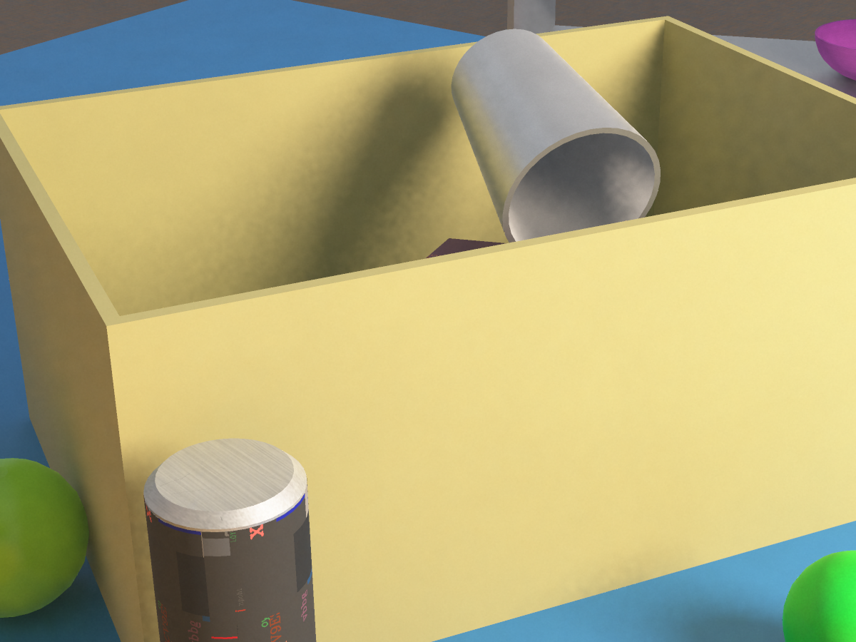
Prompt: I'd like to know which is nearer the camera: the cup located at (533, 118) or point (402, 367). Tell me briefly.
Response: Between the cup located at (533, 118) and point (402, 367), the lens is nearest to point (402, 367).

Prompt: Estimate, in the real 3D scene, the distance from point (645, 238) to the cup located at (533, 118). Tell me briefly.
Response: Between point (645, 238) and the cup located at (533, 118), the distance is 12.3 centimeters.

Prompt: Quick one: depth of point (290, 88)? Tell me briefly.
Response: The camera is separated from point (290, 88) by 78.1 centimeters.

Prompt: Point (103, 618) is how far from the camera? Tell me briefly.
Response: From where the picture was taken, point (103, 618) is about 64.7 centimeters away.

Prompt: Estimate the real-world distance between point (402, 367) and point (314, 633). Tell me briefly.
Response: The straight-line distance between point (402, 367) and point (314, 633) is 10.6 centimeters.

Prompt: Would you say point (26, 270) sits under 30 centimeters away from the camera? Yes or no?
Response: No

